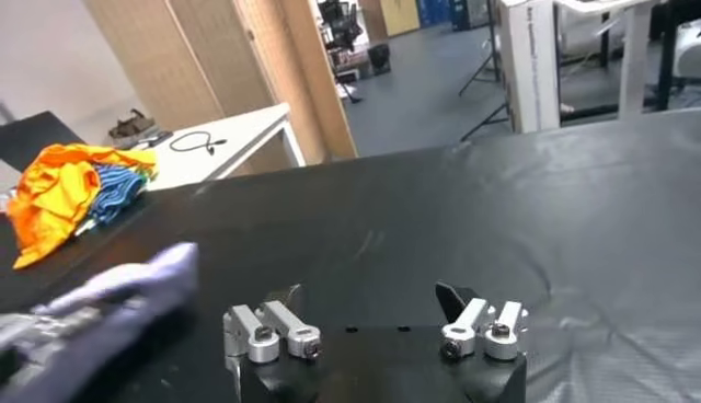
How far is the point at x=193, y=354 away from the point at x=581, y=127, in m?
approximately 0.579 m

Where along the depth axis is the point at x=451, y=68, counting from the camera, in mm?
approximately 4022 mm

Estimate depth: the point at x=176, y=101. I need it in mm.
approximately 2332 mm

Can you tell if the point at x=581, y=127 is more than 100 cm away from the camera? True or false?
false

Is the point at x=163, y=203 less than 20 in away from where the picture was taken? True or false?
false

